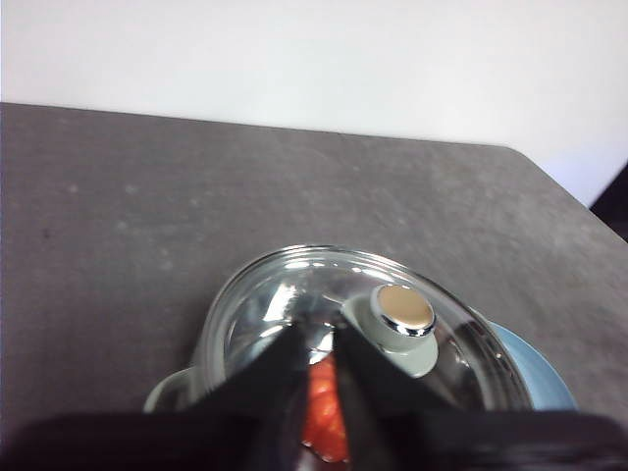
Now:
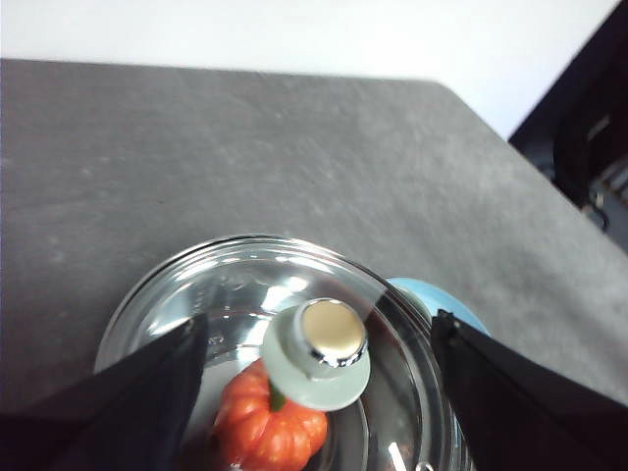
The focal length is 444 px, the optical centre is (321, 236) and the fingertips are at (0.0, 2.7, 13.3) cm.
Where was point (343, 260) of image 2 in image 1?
[413, 274]
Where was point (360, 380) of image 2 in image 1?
[428, 357]
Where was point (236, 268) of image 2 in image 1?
[318, 276]
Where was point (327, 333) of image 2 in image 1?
[399, 309]
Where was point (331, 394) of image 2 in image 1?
[401, 365]
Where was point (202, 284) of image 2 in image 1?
[290, 283]
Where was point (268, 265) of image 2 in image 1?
[344, 278]
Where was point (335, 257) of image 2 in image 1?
[405, 271]
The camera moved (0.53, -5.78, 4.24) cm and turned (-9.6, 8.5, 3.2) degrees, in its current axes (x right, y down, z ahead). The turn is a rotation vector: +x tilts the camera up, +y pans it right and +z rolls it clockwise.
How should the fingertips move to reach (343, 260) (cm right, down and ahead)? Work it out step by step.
Match in image 1: (413, 274)
Lens distortion: small
Without the rotation = (413, 274) rotated by (9.6, -8.5, -3.2) degrees = (346, 196)
Shift in y = 196 − 260 = -64 px
Pixels from centre = 196 − 236 = -40 px
Depth = (focal length × move down − pixels from centre × move ahead) ÷ shift = (444 × (-5.78) − (-40) × 4.24) ÷ (-64) = (-2566.32 − (-169.6)) ÷ (-64) = -2396.72 ÷ (-64) = 37.4 cm
Right of the camera = (x − centre x) × depth ÷ focal length = (343 − 321) × 37.4 ÷ 444 = 1.9 cm
Down from the camera = (y − centre y) × depth ÷ focal length = (260 − 236) × 37.4 ÷ 444 = 2.0 cm
Offset = (right, down, depth) − fingertips = (1.9, 2.0, 37.4) − (0.0, 2.7, 13.3) = (1.9, -0.7, 24.1) cm
Between the fingers? no
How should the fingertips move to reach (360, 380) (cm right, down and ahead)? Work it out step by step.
Match in image 1: (428, 357)
Lens distortion: small
Without the rotation = (428, 357) rotated by (9.6, -8.5, -3.2) degrees = (362, 274)
Shift in y = 274 − 380 = -106 px
Pixels from centre = 274 − 236 = 38 px
Depth = (focal length × move down − pixels from centre × move ahead) ÷ shift = (444 × (-5.78) − 38 × 4.24) ÷ (-106) = (-2566.32 − 161.12) ÷ (-106) = -2727.44 ÷ (-106) = 25.7 cm
Right of the camera = (x − centre x) × depth ÷ focal length = (360 − 321) × 25.7 ÷ 444 = 2.3 cm
Down from the camera = (y − centre y) × depth ÷ focal length = (380 − 236) × 25.7 ÷ 444 = 8.3 cm
Offset = (right, down, depth) − fingertips = (2.3, 8.3, 25.7) − (0.0, 2.7, 13.3) = (2.3, 5.6, 12.4) cm
Between the fingers? no
